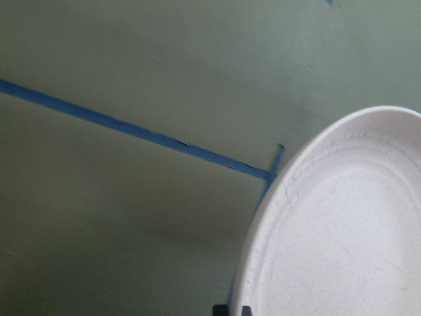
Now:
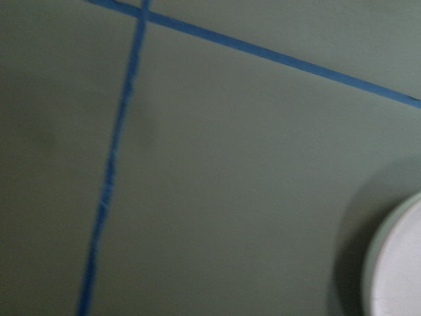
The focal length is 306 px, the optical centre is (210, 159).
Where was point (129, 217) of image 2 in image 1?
out of view
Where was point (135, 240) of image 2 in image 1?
out of view
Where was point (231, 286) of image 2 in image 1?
out of view
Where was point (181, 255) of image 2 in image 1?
out of view
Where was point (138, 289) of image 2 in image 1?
out of view
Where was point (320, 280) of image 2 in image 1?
out of view
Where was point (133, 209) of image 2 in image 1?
out of view
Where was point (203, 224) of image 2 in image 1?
out of view
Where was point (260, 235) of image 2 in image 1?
out of view
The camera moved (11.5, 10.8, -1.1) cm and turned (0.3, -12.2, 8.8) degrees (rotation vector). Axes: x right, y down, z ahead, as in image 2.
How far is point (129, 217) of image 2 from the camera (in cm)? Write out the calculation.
Same point in image 1: out of view, so can't triangulate
Depth ≈ 28.8 cm
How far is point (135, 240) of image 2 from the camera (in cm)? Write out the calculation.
Same point in image 1: out of view, so can't triangulate
Depth ≈ 28.9 cm
